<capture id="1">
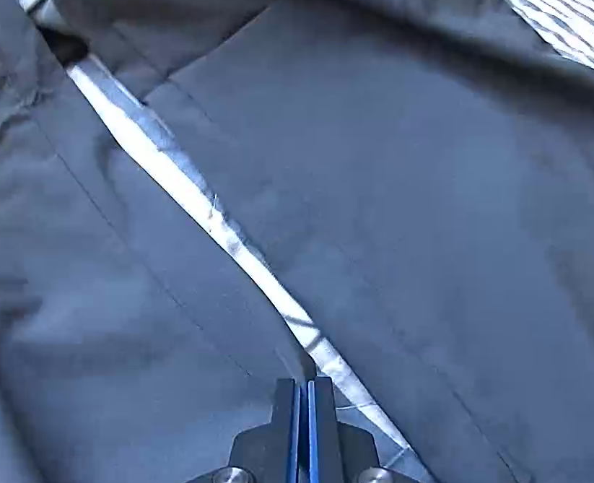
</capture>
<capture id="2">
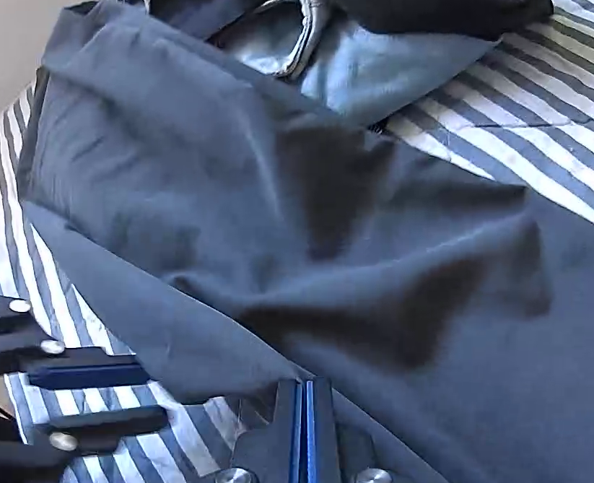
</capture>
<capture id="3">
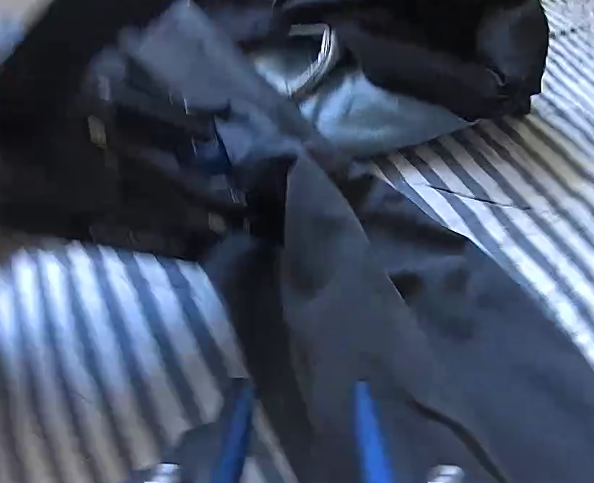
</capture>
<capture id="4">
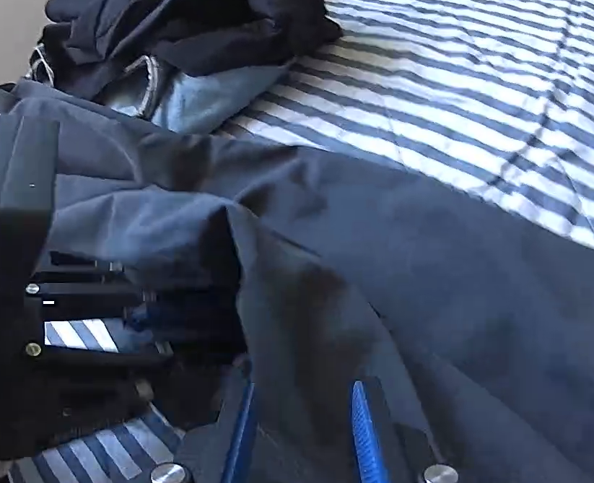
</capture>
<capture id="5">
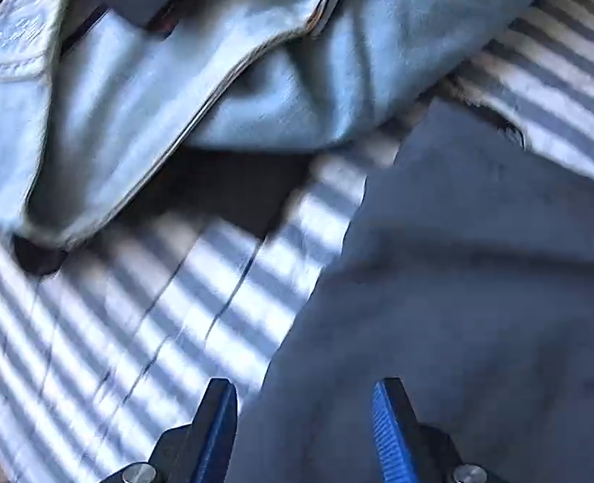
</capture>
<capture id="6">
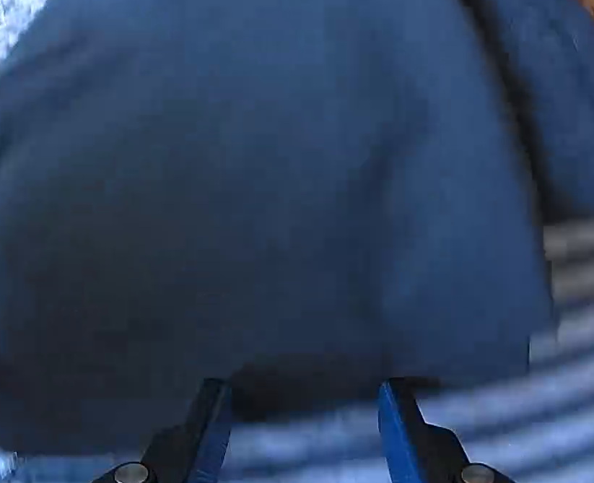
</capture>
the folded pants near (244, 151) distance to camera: 132 mm
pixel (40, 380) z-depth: 134 mm
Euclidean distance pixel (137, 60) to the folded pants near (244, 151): 64 mm
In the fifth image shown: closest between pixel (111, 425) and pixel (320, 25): Pixel (320, 25)
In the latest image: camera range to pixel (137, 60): 151 mm
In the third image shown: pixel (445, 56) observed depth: 242 mm
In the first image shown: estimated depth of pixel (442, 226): 165 mm
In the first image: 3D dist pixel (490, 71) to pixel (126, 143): 178 mm
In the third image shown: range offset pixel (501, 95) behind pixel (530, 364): 35 mm
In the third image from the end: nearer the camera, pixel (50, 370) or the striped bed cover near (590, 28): Pixel (50, 370)
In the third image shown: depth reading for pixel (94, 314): 232 mm
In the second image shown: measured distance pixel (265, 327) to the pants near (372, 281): 48 mm
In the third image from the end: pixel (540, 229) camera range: 200 mm
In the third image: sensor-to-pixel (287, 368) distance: 197 mm
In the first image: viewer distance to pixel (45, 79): 193 mm
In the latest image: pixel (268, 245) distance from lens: 128 mm
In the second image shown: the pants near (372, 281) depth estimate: 174 mm
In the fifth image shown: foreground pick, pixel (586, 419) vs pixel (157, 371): Pixel (586, 419)
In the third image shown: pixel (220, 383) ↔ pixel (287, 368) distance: 36 mm
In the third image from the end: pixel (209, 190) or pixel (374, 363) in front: Pixel (374, 363)
